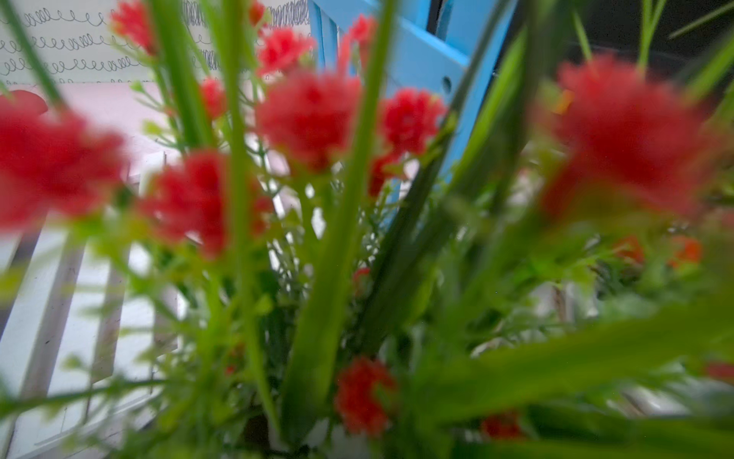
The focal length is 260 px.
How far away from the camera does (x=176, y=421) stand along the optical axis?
6.4cm

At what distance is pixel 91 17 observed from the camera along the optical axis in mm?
348

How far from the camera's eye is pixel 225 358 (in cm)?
7.0

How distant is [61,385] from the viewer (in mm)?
138

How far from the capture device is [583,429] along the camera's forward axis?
6.2 cm

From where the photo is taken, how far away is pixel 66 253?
0.185 metres

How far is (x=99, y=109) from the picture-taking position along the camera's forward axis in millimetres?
326

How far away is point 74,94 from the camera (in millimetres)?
348

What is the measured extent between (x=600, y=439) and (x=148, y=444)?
0.106m

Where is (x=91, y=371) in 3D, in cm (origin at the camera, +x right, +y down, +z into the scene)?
(-15.0, 7.6, 14.2)

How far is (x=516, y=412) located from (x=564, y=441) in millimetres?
11

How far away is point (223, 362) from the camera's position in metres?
0.070

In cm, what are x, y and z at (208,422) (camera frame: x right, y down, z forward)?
(-4.6, 5.6, 7.7)

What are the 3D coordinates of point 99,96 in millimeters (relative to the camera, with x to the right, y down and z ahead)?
(-354, -160, 344)

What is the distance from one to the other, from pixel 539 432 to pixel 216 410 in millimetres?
91

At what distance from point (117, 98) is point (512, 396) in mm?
500
